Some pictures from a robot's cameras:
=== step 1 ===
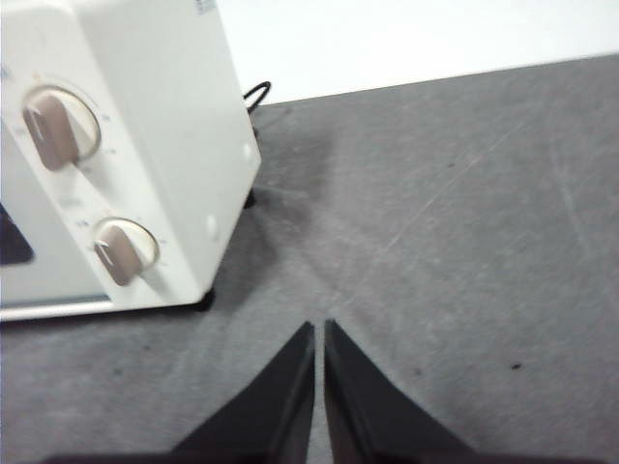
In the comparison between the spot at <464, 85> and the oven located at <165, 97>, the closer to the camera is the oven located at <165, 97>.
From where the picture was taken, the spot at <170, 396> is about 26.1 cm away.
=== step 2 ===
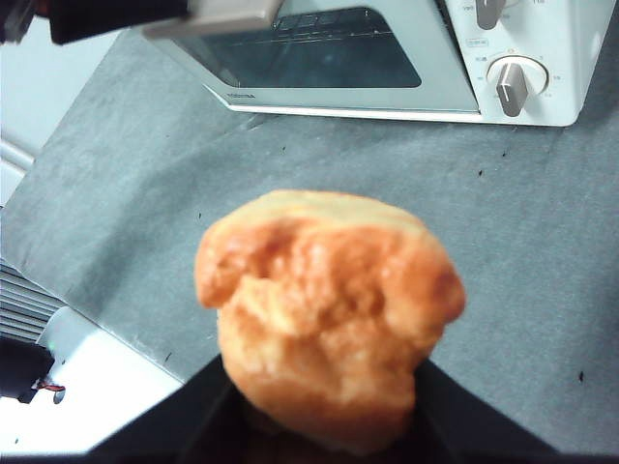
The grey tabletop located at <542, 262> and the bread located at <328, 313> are 27.4 cm apart.
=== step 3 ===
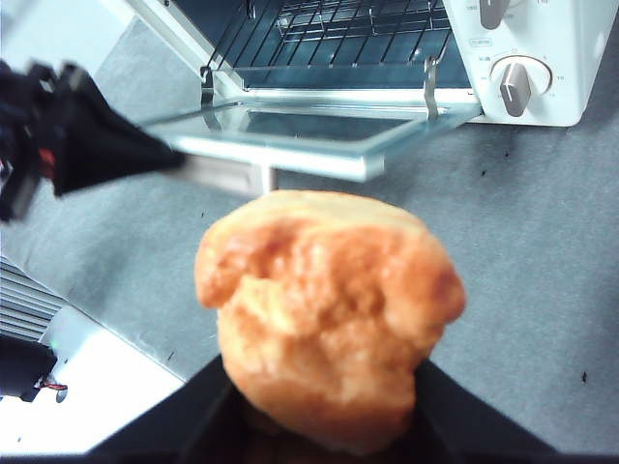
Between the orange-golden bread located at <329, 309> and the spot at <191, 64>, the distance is 46.0 cm.
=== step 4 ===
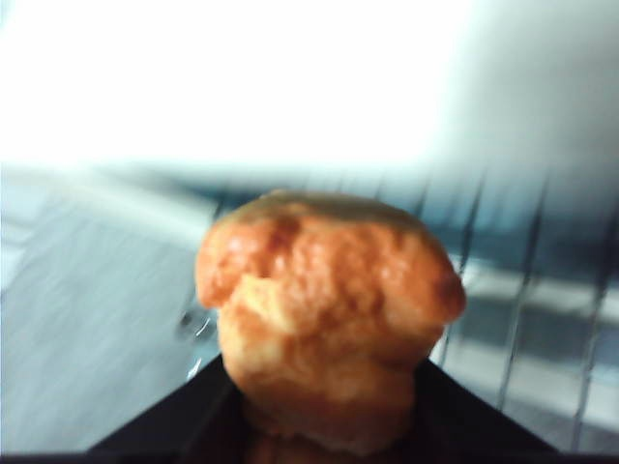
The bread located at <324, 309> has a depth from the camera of 7.3 cm.
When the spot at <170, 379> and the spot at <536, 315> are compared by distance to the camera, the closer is the spot at <536, 315>.
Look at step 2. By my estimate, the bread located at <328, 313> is 7.3 cm from the camera.
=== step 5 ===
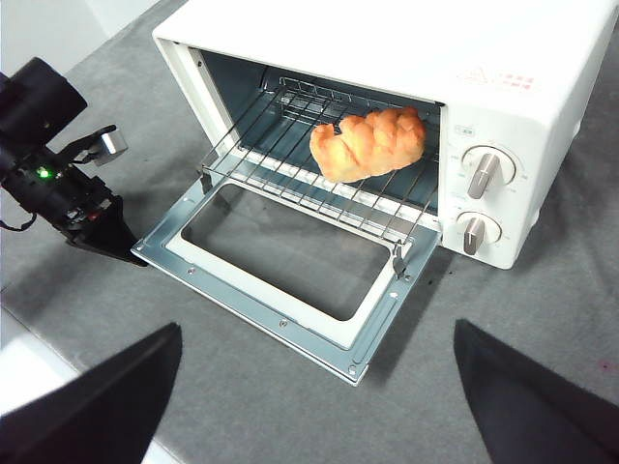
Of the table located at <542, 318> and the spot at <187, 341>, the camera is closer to the table located at <542, 318>.
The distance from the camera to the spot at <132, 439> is 9.6 cm.
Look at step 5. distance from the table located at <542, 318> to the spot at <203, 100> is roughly 40.3 cm
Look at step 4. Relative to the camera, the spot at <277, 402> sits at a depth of 7.3 cm.
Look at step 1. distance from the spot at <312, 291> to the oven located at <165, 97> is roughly 16.0 cm
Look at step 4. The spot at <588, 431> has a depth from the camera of 19.5 cm.
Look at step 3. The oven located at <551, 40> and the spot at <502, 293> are 16.2 cm apart.
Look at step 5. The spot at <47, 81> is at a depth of 40.5 cm.
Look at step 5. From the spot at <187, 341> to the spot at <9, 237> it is 33.9 cm.
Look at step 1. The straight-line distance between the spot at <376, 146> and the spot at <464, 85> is 20.9 cm.
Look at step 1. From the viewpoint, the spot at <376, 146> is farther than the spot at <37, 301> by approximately 19.5 cm.
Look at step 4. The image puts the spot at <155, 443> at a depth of 6.9 cm.
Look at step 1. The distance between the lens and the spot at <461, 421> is 21.6 cm.
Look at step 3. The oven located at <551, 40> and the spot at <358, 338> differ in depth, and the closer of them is the spot at <358, 338>.
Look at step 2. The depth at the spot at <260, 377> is 7.2 cm.
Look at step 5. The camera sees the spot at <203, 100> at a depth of 47.8 cm.
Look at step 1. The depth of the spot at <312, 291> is 31.4 cm.
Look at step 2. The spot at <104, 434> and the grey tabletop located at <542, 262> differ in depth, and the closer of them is the grey tabletop located at <542, 262>.
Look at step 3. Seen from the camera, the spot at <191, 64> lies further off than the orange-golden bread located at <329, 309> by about 39.6 cm.
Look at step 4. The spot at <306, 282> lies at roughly 7.4 cm from the camera.
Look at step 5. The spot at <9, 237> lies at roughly 59.9 cm from the camera.
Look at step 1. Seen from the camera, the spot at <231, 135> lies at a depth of 36.0 cm.
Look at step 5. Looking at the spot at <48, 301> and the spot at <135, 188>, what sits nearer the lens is the spot at <48, 301>.
